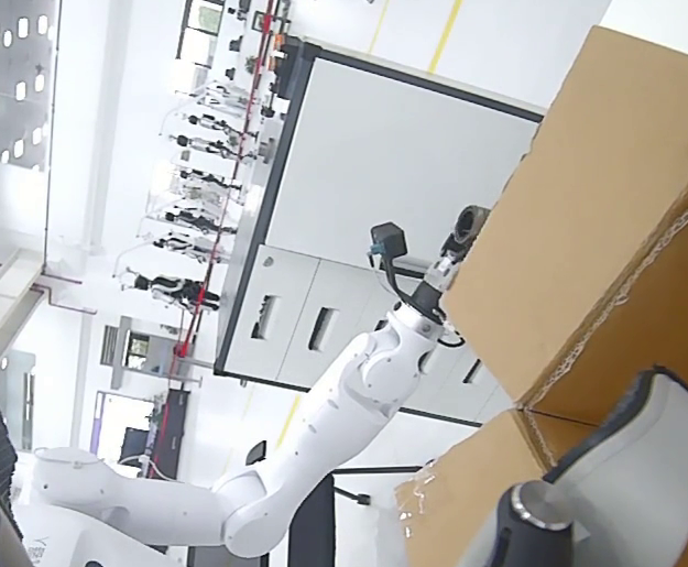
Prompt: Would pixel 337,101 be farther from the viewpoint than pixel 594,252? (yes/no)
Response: Yes

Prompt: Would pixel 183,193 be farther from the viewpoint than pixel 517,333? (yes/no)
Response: Yes

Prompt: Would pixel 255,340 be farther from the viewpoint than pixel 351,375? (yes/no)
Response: Yes

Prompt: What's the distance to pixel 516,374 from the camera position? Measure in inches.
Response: 14.3

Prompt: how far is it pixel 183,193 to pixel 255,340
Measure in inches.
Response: 185.5

